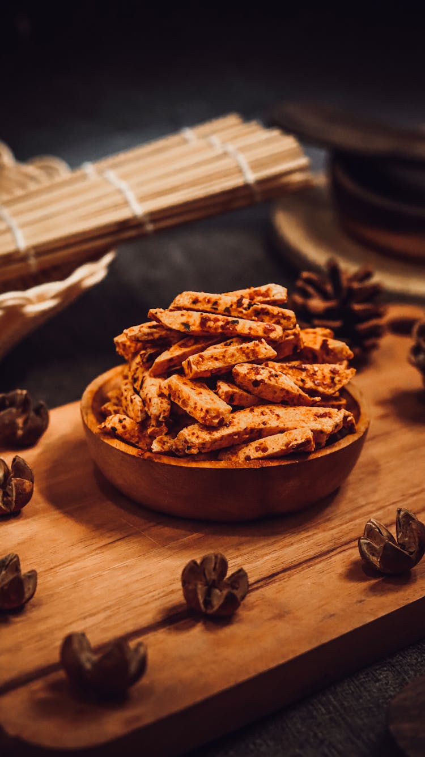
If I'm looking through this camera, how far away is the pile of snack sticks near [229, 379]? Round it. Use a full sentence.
In camera coordinates, the pile of snack sticks near [229, 379] has a depth of 55 cm.

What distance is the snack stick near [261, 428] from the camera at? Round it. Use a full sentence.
Relative to the camera, the snack stick near [261, 428] sits at a depth of 53 cm.

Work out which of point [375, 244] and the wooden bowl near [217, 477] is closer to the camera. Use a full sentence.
When point [375, 244] and the wooden bowl near [217, 477] are compared by distance to the camera, the closer is the wooden bowl near [217, 477].

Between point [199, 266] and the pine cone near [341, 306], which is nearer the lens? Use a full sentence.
Measured from the camera, the closer of the pine cone near [341, 306] and point [199, 266] is the pine cone near [341, 306].

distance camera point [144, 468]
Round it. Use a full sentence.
In this image, the depth of point [144, 468] is roughly 54 cm.

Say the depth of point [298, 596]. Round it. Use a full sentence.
Along the camera's viewing axis, point [298, 596] is 52 cm out.

